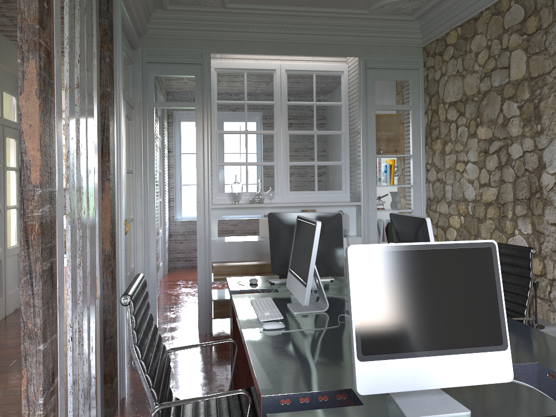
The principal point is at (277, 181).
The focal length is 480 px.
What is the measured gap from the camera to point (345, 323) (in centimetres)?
228

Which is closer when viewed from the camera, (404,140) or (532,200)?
(532,200)

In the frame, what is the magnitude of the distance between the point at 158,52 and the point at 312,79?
63.1 inches

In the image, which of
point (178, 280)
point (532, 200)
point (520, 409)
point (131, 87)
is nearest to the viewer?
point (520, 409)

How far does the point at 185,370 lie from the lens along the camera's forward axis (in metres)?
3.65

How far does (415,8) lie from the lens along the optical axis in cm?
444

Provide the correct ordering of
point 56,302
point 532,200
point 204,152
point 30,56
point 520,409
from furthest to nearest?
1. point 204,152
2. point 532,200
3. point 56,302
4. point 30,56
5. point 520,409

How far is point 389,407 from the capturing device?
1.42m

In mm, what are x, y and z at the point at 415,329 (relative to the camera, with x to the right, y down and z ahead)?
(401, 431, 1401)

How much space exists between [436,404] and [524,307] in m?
1.51

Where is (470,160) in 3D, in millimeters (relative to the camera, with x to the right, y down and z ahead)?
(1639, -176, 4095)

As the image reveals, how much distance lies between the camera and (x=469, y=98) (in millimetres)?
4113

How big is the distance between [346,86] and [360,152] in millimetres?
805

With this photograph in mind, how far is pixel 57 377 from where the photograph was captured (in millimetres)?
1777

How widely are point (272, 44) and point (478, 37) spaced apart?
186cm

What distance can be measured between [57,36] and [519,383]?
216 cm

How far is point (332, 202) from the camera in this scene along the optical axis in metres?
4.87

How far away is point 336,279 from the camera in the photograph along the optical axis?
10.9 feet

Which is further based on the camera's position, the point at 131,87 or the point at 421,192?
the point at 421,192

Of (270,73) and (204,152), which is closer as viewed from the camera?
(204,152)

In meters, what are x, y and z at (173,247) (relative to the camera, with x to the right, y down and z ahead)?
(-1.78, 1.12, 8.20)

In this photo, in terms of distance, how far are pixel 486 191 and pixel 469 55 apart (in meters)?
1.17

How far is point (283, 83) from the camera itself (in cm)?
503
